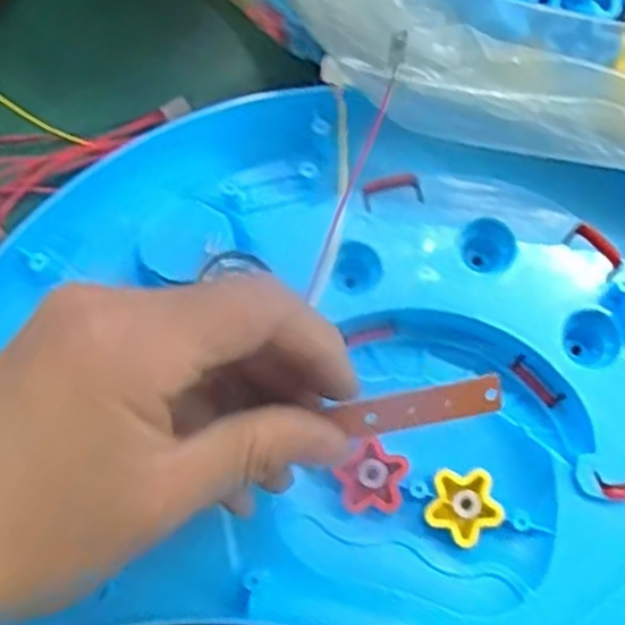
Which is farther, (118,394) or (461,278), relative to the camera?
(461,278)

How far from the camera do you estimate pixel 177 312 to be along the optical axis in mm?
205

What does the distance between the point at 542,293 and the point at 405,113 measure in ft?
0.276

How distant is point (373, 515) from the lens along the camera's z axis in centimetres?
29.4

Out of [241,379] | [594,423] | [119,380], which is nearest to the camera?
[119,380]

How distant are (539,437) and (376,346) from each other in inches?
2.75

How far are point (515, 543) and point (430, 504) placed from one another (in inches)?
1.29

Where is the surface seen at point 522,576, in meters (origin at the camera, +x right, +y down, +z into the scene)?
(0.072, 0.091, 0.282)

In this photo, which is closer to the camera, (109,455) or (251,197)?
(109,455)

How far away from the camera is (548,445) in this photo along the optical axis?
296 mm

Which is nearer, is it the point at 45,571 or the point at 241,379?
the point at 45,571

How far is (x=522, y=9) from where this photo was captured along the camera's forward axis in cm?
28.0

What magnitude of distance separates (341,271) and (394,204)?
0.033 metres

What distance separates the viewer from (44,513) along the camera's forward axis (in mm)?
202

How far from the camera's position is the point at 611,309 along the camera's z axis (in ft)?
0.997

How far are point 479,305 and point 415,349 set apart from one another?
3.2cm

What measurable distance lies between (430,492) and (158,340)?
13.7 cm

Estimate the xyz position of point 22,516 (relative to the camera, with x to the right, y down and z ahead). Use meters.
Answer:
(-0.069, 0.049, 0.199)

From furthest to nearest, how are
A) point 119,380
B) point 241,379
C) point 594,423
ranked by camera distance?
point 594,423 → point 241,379 → point 119,380

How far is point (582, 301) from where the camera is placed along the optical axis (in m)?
0.302

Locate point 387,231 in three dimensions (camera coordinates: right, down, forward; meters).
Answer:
(0.028, -0.030, 0.308)

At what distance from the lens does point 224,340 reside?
20.9 centimetres

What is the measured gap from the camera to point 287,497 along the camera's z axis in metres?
0.290
